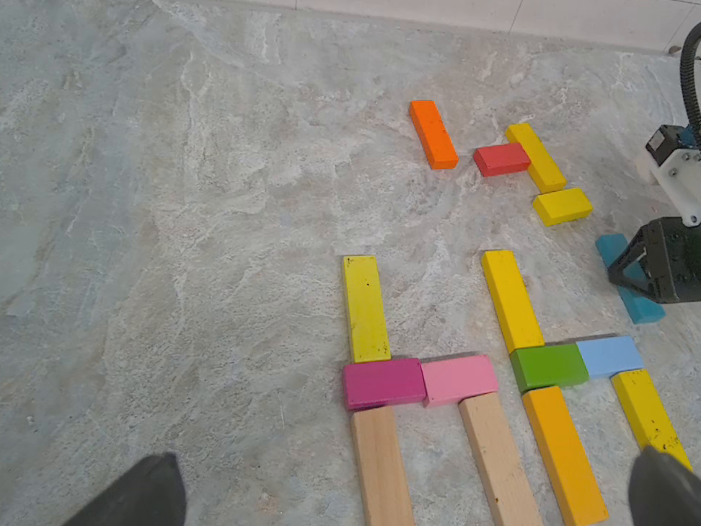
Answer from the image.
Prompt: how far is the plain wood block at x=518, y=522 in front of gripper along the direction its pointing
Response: 13.5 cm

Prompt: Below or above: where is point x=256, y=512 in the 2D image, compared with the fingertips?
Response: below

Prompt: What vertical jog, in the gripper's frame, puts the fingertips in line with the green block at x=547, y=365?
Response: down by 20.9 cm

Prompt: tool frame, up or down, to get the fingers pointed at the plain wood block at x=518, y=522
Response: down

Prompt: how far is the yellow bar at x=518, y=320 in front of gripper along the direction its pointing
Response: 26.3 cm

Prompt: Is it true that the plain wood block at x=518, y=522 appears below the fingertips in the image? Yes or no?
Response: yes

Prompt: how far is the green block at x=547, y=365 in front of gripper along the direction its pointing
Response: 23.3 cm

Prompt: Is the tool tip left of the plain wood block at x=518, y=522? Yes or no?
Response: yes

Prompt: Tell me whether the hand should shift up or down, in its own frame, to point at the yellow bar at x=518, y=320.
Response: down

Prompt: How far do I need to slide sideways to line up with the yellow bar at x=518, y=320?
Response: right by 9.4 cm

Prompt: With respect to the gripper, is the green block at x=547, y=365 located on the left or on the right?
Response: right

